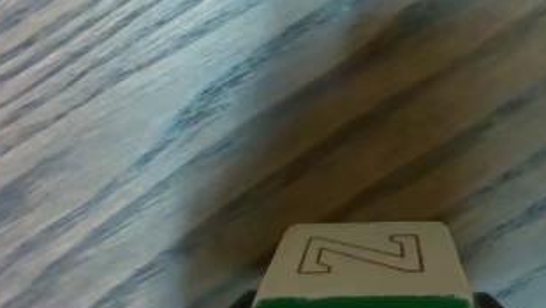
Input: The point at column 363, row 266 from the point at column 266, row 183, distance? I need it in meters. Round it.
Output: 0.03m
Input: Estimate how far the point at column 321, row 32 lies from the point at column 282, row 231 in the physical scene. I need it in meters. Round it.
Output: 0.04m
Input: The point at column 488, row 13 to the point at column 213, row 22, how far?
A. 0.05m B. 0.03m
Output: A. 0.05m
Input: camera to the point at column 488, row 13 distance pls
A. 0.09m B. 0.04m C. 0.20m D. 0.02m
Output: A. 0.09m
